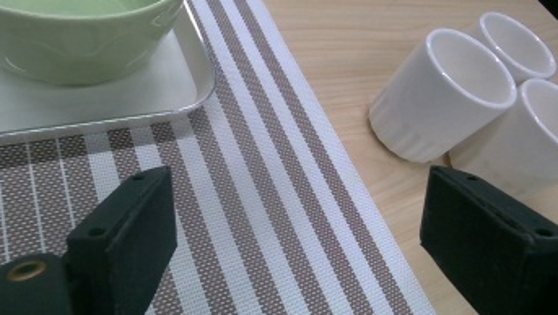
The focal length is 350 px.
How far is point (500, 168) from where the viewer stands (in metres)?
0.229

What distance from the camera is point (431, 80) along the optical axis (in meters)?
0.202

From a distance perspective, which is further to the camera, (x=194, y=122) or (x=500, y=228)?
(x=194, y=122)

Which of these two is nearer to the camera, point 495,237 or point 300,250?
point 495,237

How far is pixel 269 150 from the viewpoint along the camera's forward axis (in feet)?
0.700

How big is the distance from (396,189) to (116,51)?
183 millimetres

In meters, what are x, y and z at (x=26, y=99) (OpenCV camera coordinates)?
(-0.127, -0.029, 0.172)

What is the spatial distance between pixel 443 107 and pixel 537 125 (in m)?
0.054

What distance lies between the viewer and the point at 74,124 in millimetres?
164

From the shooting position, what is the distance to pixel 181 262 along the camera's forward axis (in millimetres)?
161

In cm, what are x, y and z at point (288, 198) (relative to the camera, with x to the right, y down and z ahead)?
(0.5, 2.4, 20.1)

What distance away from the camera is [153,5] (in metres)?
0.144

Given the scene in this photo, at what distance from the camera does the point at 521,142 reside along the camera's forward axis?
0.214 metres

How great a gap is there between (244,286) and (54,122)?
0.410 feet

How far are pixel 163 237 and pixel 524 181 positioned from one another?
229mm

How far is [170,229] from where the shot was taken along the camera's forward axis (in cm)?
9.6

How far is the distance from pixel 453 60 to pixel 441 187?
17.8 cm

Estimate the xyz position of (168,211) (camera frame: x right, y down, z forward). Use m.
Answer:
(-0.030, 0.015, 0.094)

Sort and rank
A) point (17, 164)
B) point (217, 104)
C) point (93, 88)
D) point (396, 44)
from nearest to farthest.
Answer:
1. point (17, 164)
2. point (93, 88)
3. point (217, 104)
4. point (396, 44)

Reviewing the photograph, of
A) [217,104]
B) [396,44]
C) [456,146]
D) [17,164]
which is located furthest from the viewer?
[396,44]

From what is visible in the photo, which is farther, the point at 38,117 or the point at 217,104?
the point at 217,104

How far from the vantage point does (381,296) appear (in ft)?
0.624
